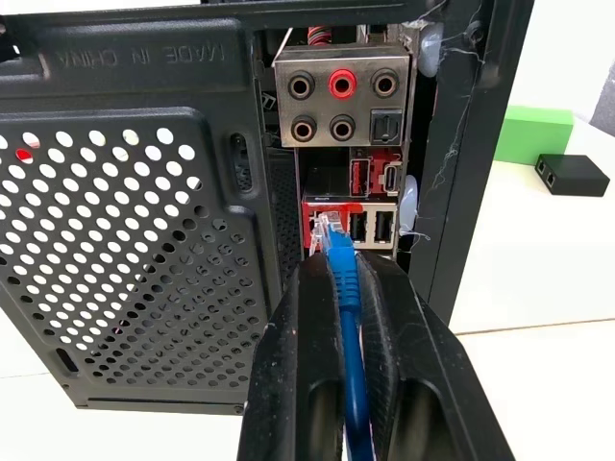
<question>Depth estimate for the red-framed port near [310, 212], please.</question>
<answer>approximately 13.3 centimeters</answer>
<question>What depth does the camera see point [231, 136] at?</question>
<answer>approximately 11.6 centimeters</answer>
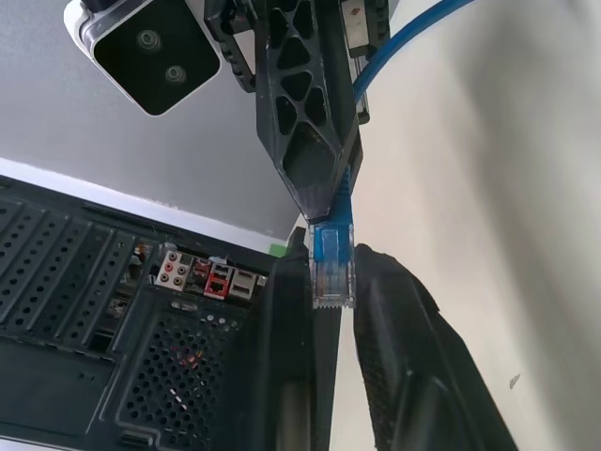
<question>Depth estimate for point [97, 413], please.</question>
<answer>approximately 25.8 centimeters</answer>
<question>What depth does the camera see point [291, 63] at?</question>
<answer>approximately 9.5 centimeters</answer>
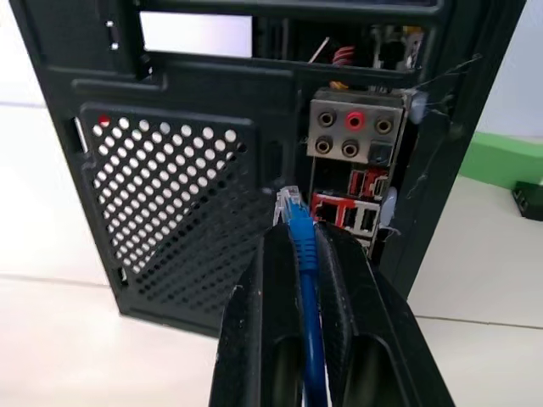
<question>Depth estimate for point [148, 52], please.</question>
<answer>approximately 13.4 centimeters</answer>
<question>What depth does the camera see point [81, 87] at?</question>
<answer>approximately 14.9 centimeters</answer>
